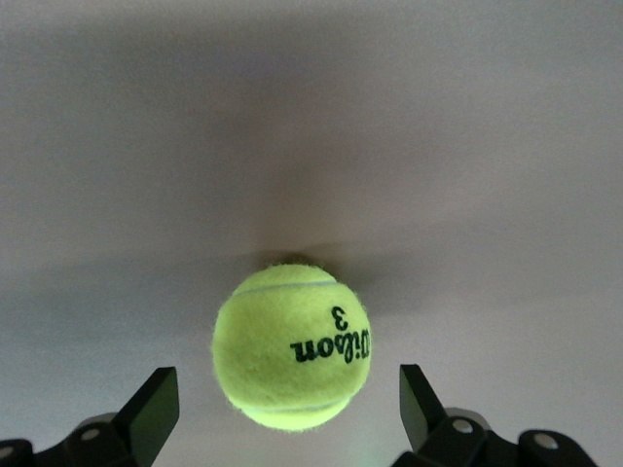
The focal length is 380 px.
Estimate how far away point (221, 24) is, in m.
0.125
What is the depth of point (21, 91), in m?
0.135
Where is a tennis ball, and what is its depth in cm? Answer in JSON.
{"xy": [293, 340], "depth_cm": 12.8}
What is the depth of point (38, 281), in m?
0.179
